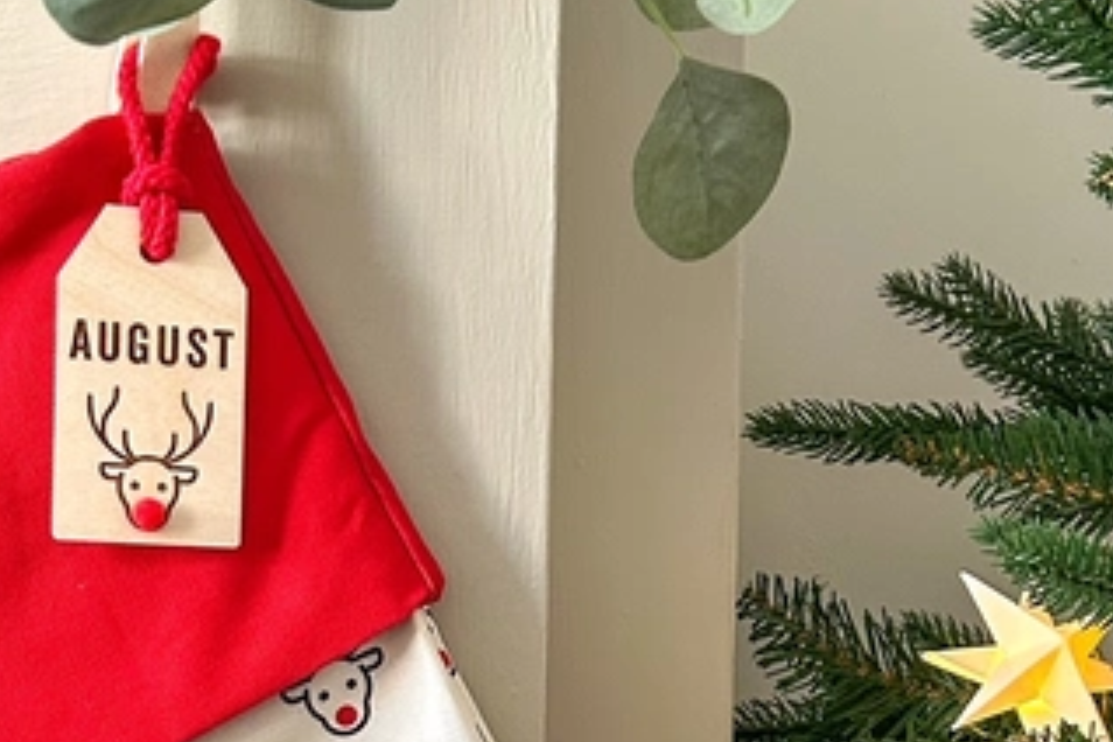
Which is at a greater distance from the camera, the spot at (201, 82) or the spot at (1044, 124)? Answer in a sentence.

The spot at (1044, 124) is the more distant one.

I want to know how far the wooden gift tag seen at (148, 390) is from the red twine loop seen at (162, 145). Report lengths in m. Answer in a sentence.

The distance is about 0.059 m.

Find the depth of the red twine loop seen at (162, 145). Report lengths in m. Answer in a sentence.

That's 0.724 m.

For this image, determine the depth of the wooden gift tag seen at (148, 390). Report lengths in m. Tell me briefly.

Close to 0.725 m.

